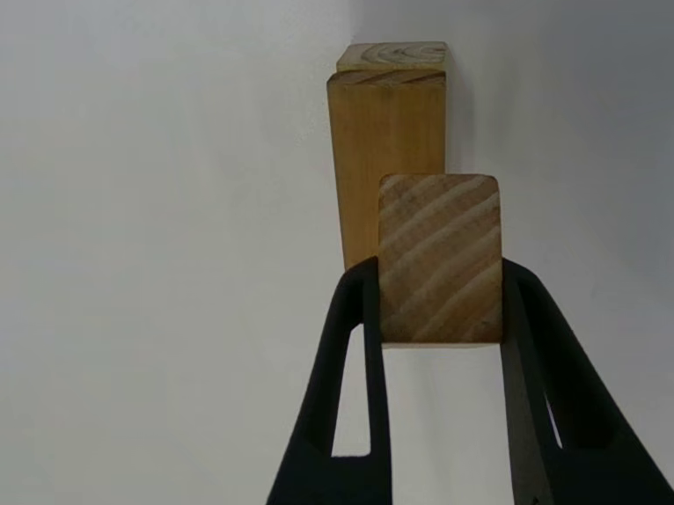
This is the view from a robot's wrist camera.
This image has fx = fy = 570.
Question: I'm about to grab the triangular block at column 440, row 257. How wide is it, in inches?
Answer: Probably around 1.0 in.

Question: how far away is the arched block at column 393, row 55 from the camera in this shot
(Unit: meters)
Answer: The arched block at column 393, row 55 sits about 0.157 m away.

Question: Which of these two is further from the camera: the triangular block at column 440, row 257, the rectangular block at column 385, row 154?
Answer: I'd go with the rectangular block.

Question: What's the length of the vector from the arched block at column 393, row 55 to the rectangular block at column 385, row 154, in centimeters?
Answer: Close to 3.2 cm.

